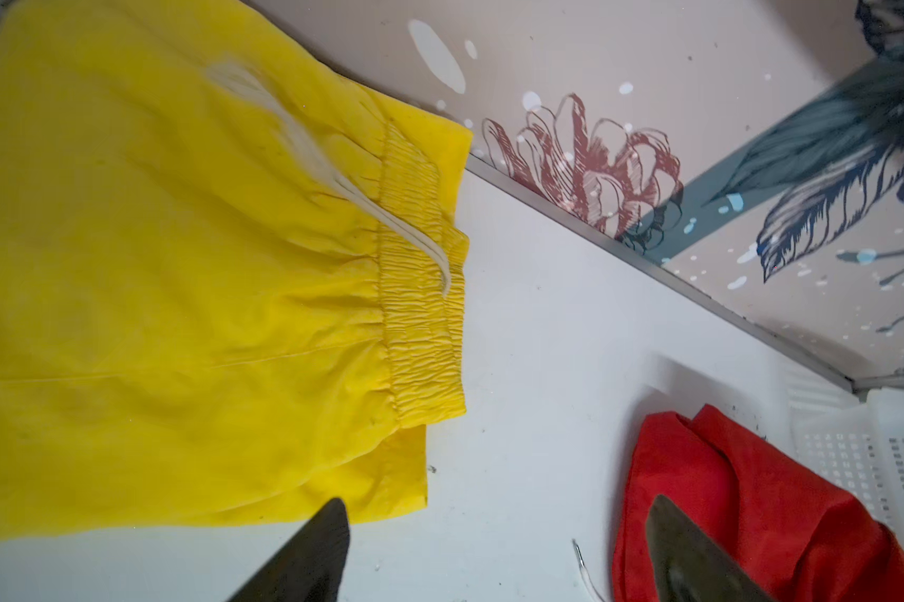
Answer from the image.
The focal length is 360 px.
<question>For a person standing where the camera is and facing the same way, which hand, left or right, is nearer to the pale drawstring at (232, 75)?</question>
<answer>left</answer>
<question>Is less or more of the pale drawstring found on the photo's right half than on its left half?</question>
<answer>less</answer>
